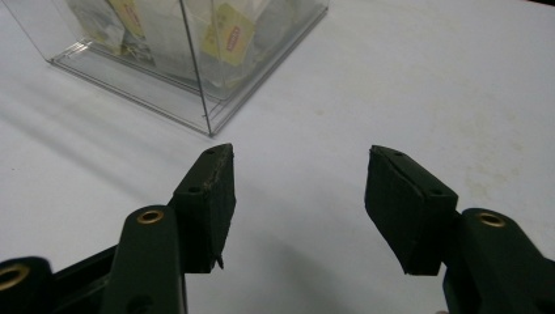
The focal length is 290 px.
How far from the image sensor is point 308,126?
18.4 cm

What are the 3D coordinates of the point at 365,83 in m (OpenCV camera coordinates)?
(0.066, -0.055, 0.212)

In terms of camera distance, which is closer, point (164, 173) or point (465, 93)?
point (164, 173)

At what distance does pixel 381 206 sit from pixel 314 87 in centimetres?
14.1

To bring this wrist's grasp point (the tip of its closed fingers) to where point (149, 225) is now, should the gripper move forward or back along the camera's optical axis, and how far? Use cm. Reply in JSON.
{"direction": "back", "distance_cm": 5.0}

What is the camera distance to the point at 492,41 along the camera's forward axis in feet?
0.828

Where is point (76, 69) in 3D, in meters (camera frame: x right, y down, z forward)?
(-0.150, -0.065, 0.212)

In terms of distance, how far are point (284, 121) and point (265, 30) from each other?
61mm

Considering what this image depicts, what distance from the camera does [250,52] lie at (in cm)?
18.4

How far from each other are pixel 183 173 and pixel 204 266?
9.6 centimetres

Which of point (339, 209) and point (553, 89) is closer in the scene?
point (339, 209)

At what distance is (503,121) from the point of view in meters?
0.192

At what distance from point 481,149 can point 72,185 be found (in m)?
0.241

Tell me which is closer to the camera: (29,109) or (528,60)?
(29,109)

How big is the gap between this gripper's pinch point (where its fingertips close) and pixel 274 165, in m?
0.054

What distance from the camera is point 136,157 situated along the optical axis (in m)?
0.167

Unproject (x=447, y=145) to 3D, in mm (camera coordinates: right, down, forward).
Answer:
(107, -7, 177)

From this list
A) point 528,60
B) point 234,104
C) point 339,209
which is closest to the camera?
point 339,209

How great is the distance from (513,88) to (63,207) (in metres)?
0.307

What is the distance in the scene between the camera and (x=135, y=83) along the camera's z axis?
0.206 meters

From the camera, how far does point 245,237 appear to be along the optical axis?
0.139 m

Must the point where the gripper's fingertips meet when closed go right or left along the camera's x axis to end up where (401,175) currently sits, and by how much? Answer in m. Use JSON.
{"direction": "right", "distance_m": 0.024}

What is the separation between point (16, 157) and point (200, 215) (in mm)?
164

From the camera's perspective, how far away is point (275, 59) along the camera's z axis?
0.722 ft

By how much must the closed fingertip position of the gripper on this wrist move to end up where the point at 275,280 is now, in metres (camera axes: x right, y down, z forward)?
(-0.010, 0.049, 0.015)

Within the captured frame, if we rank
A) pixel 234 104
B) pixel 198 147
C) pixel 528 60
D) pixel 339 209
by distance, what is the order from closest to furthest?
pixel 339 209, pixel 198 147, pixel 234 104, pixel 528 60

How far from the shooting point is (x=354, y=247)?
0.138 metres
